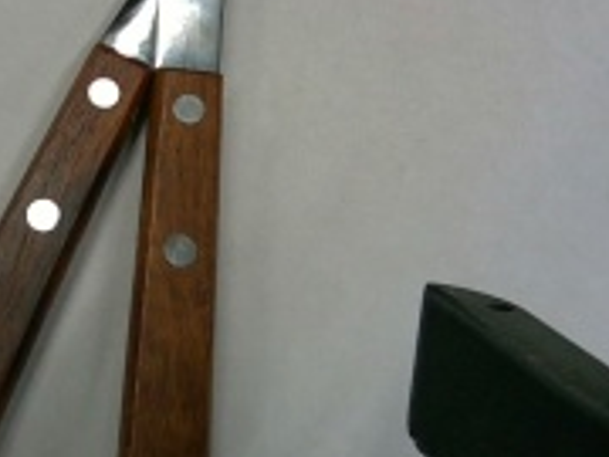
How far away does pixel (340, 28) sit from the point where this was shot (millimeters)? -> 167mm
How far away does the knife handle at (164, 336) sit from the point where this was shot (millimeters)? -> 125mm
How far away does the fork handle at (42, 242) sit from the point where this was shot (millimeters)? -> 123mm
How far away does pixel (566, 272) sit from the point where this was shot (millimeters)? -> 164mm
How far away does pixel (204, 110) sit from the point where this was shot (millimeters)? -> 141mm
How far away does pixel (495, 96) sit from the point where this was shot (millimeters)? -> 173mm
